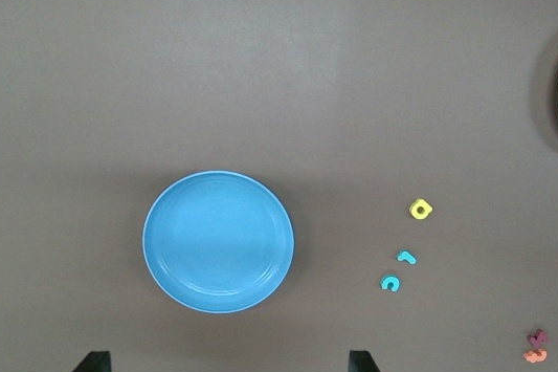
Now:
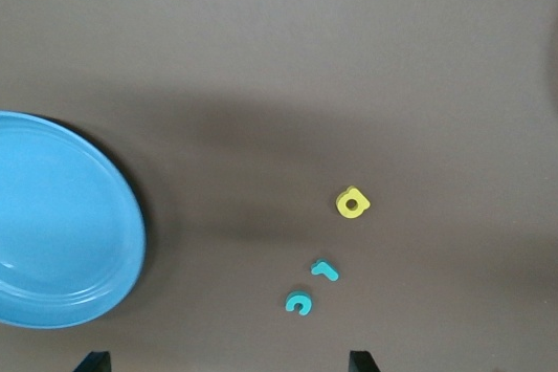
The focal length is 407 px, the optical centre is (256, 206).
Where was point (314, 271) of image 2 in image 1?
[399, 258]
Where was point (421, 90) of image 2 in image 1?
[456, 134]
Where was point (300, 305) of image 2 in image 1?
[392, 284]
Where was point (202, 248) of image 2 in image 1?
[324, 249]
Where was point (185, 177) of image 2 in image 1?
[313, 202]
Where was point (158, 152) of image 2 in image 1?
[296, 188]
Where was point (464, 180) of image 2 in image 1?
[491, 187]
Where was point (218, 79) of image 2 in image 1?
[333, 140]
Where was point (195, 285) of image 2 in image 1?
[319, 276]
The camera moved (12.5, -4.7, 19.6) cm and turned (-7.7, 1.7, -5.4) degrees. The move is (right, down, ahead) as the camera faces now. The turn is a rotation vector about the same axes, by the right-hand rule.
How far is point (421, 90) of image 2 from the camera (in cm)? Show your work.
In image 1: (456, 134)
Lens distortion: small
With the camera's turn undone = (456, 134) rotated by (7.7, -1.7, 5.4) degrees = (456, 97)
Parallax in x = 456 - 421 = 35 px
Pixels from centre = 456 - 256 = 200 px
Depth = (focal length * move right - pixels from centre * move ahead) / parallax = (407 * 12.5 - 200 * 19.6) / 35 = (5087.5 - 3920) / 35 = 1167.5 / 35 = 33.4 cm
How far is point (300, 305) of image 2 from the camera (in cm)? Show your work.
In image 1: (392, 284)
Lens distortion: small
With the camera's turn undone = (392, 284) rotated by (7.7, -1.7, 5.4) degrees = (371, 239)
Parallax in x = 371 - 300 = 71 px
Pixels from centre = 371 - 256 = 115 px
Depth = (focal length * move right - pixels from centre * move ahead) / parallax = (407 * 12.5 - 115 * 19.6) / 71 = (5087.5 - 2254) / 71 = 2833.5 / 71 = 39.9 cm
